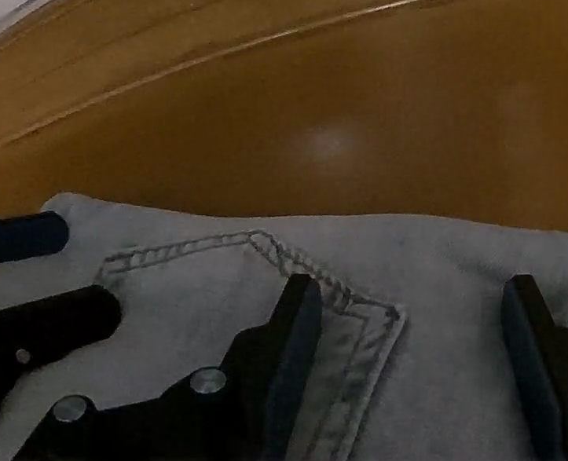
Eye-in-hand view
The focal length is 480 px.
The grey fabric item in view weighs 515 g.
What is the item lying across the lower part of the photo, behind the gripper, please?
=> A grey denim garment, probably jeans
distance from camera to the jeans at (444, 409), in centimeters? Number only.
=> 10.5
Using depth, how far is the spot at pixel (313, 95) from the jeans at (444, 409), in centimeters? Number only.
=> 18.7
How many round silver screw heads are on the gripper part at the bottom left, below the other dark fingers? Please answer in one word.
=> Two
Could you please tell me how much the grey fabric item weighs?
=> The grey fabric item weighs 515 g.
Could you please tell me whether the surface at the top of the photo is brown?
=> Yes, it's brown.
